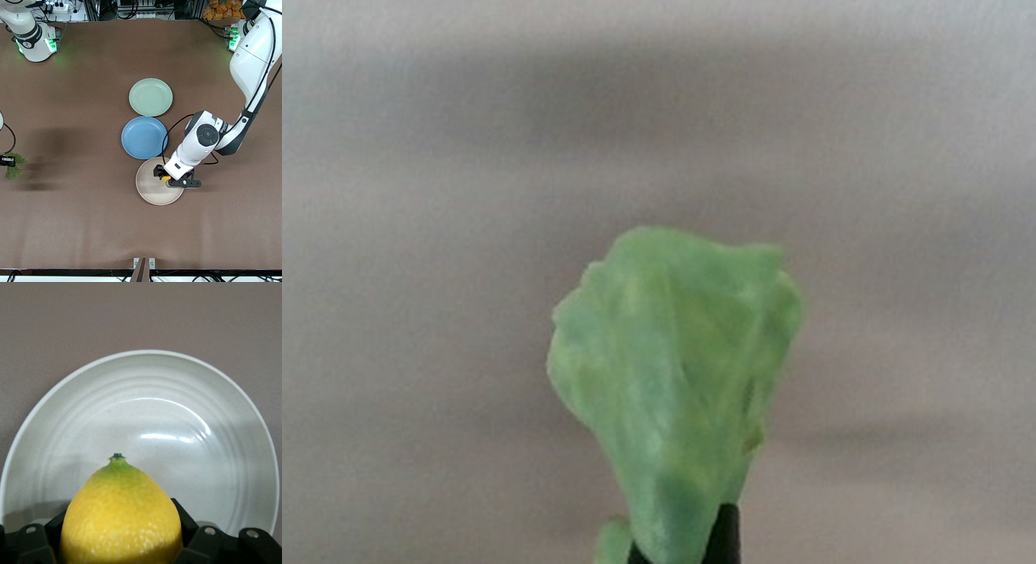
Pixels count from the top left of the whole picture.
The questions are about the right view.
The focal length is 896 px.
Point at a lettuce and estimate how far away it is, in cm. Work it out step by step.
Pixel: (679, 383)
Endpoints: (636, 547), (691, 232)
Apparent size = √((691 - 636)² + (547 - 232)²) = 320 px
Physical size ≈ 5.2 cm
Distance = focal length · physical size / apparent size = 896 · 5.2 / 320 = 14.6 cm
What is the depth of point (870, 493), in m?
0.26
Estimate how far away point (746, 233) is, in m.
0.25
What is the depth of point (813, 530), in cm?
26.5
